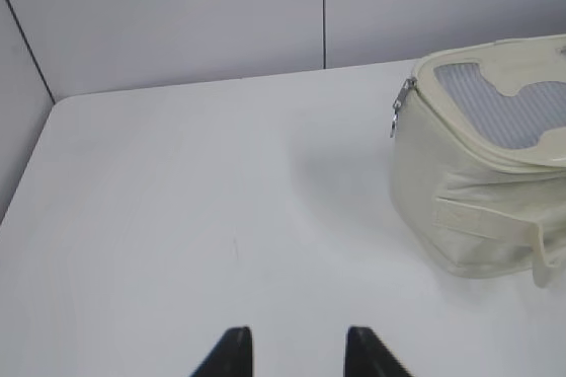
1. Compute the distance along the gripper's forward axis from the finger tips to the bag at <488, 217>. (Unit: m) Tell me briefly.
Roughly 0.265 metres.
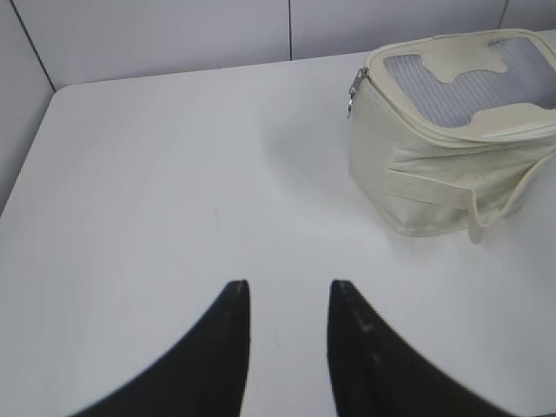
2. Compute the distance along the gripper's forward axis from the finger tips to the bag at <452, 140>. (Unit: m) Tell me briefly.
Roughly 0.242 metres.
